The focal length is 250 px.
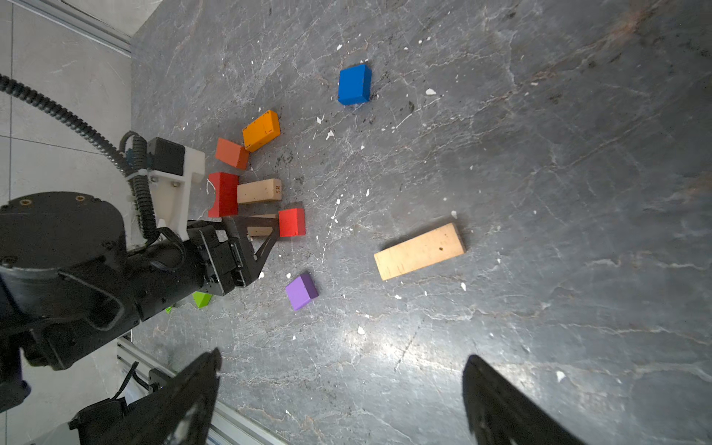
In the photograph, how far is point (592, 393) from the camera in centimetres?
16.6

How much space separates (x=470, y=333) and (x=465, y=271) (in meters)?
0.05

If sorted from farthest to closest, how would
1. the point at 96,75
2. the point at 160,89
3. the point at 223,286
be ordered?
the point at 96,75
the point at 160,89
the point at 223,286

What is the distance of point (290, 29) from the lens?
31.9 centimetres

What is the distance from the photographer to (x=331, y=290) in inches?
11.08

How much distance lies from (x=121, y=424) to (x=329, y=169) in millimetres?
249

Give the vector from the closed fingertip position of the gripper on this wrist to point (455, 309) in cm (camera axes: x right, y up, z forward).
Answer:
(9.8, -1.8, 11.7)

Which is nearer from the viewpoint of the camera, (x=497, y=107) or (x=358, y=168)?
(x=497, y=107)

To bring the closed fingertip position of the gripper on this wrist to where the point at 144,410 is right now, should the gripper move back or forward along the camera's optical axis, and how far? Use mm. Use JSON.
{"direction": "back", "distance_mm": 27}

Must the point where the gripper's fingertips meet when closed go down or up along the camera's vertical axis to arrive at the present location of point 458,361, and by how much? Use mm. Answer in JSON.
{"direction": "down", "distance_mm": 58}

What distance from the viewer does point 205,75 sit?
427 mm

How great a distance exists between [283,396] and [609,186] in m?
0.38

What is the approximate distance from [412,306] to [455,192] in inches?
4.11

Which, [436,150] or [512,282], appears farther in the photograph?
[436,150]

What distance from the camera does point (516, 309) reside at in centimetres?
18.8

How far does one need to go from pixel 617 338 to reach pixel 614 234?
0.06 m

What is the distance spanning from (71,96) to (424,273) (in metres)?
0.86

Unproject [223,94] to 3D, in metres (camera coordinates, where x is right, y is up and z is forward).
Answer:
(-0.188, 0.194, 0.399)

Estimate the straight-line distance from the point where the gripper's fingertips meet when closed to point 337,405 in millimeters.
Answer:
228

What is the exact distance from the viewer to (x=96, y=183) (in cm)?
61.3

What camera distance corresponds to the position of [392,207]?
0.24 metres

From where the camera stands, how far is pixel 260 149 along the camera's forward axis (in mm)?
348

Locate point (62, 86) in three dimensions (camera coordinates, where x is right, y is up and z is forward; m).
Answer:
(-0.642, 0.296, 0.574)

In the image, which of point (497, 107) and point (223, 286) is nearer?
point (497, 107)

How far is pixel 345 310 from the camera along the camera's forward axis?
0.27 metres

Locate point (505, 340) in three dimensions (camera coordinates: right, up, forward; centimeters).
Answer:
(12.7, -8.4, 19.2)

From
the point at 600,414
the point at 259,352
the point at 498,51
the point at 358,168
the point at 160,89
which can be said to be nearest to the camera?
the point at 600,414
